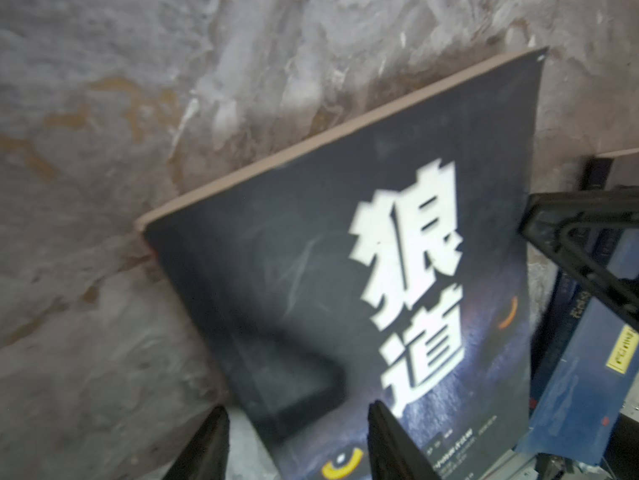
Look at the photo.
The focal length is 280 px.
If a flash went off at the camera, which object would its light reach first, the dark portrait book seen at (344, 263) or the yellow label seen at (627, 344)?
[A] the yellow label [B] the dark portrait book

B

To pan the camera from the yellow label seen at (627, 344) toward the dark portrait book seen at (344, 263), which way should it not turn, right or left?
[A] right [B] left

A

A vertical partition drawn in the image halfway between the yellow label seen at (627, 344) and the dark portrait book seen at (344, 263) splits the picture in two. Which part holds the dark portrait book seen at (344, 263): right or left?
[A] right [B] left

B

